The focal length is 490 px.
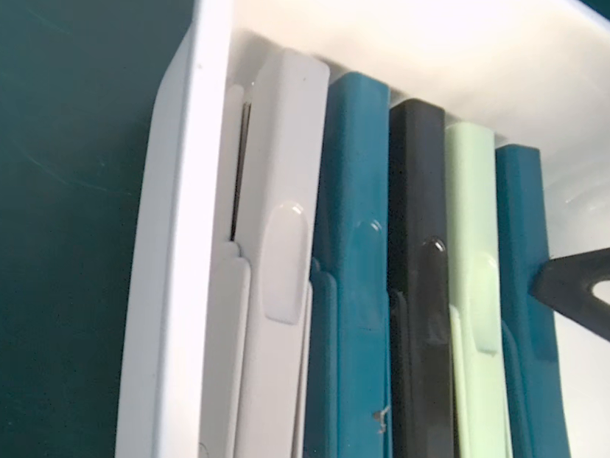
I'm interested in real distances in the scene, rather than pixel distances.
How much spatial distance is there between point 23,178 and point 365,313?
0.112 metres

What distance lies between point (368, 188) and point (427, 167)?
2.9cm

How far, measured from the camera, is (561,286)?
0.205 m

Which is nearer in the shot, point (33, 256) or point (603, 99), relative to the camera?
point (33, 256)

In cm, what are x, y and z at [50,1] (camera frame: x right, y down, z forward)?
(-8.5, -7.2, 15.8)

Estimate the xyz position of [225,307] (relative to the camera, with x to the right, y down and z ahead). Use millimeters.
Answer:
(-21, 20, 130)

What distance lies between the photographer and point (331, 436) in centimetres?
14.1

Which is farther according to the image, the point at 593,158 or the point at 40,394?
the point at 593,158

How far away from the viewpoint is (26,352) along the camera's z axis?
130 mm

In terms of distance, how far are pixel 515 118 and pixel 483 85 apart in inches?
1.07

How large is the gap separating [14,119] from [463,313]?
0.159 m

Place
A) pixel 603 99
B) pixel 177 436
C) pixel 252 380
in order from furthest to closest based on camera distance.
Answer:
1. pixel 603 99
2. pixel 252 380
3. pixel 177 436

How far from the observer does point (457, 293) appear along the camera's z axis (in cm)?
18.6

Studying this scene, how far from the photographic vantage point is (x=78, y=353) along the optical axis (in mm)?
140

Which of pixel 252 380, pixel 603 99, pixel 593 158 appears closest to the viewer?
pixel 252 380

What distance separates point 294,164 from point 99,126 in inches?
2.70

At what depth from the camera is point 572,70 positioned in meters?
0.204

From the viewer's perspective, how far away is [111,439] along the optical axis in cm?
14.1

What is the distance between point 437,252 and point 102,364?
0.114 meters

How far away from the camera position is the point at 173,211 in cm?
8.5

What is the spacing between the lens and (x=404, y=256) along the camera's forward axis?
173mm

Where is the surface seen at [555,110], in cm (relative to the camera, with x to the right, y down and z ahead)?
(8.7, -3.9, 22.2)

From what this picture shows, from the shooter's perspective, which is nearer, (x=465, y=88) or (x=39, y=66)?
(x=39, y=66)
